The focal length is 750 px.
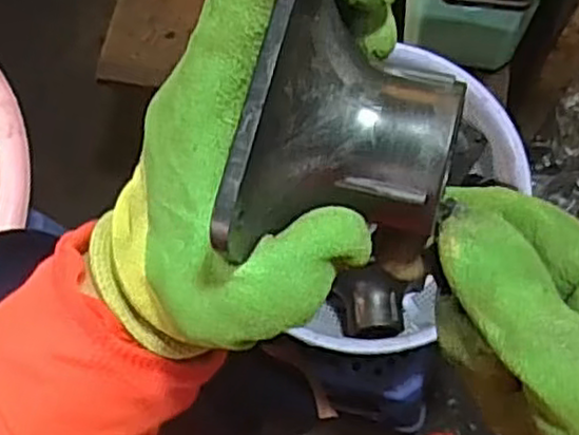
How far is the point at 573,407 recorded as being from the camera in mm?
196

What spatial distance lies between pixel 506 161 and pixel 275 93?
475 mm

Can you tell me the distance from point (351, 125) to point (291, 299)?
0.048 meters

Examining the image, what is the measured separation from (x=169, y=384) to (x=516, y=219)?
0.130 meters

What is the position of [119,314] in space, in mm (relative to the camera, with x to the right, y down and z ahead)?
(-55, 31, 245)

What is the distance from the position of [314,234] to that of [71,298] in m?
0.097

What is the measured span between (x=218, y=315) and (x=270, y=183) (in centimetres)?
3.8

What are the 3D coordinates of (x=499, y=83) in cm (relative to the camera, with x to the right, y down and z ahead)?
(22.7, -14.5, 79.9)

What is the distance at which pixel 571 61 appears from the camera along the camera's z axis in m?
0.741

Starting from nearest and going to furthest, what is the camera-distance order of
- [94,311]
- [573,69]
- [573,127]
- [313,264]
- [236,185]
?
[236,185] → [313,264] → [94,311] → [573,69] → [573,127]

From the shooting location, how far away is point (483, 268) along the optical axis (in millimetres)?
213

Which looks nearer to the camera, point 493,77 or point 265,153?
point 265,153

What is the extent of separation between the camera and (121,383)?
25.3cm

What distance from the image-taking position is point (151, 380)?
0.838ft

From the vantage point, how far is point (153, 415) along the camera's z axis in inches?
10.70

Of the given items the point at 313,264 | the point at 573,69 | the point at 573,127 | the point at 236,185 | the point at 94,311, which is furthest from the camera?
the point at 573,127

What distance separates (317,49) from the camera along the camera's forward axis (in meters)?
0.196

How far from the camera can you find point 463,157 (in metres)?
0.656

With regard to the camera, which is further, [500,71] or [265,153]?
[500,71]

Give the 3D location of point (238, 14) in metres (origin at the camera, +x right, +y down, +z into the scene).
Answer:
(-0.013, -0.051, 0.186)

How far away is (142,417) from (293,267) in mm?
108

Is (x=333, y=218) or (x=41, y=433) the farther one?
(x=41, y=433)

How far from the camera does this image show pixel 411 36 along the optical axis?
0.752m
